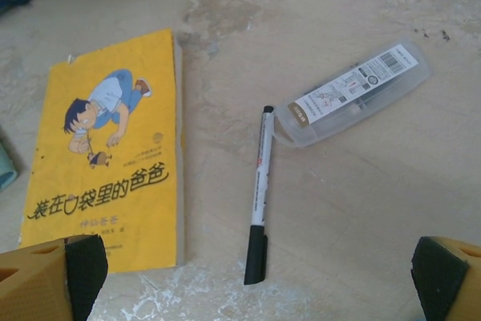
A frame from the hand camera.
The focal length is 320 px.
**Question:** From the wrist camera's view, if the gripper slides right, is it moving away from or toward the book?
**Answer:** away from

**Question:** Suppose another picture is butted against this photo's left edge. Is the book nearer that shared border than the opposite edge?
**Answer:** yes

